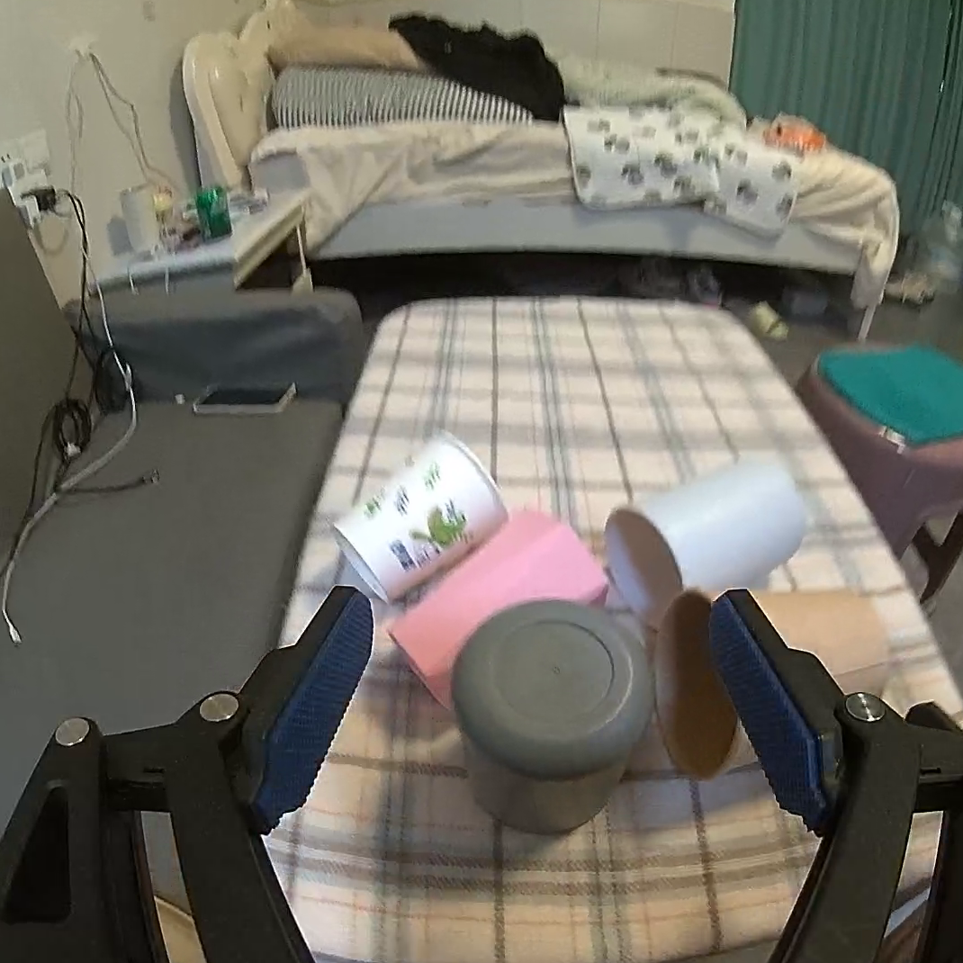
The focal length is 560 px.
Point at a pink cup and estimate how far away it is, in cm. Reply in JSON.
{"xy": [537, 556], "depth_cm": 25.4}
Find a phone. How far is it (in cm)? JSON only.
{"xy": [222, 401], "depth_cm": 77.1}
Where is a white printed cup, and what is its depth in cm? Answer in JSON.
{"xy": [442, 503], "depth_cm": 28.7}
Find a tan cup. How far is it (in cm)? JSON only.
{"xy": [837, 625], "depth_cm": 20.6}
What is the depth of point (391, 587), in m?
0.277
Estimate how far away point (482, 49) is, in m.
1.367
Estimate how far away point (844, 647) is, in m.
0.199
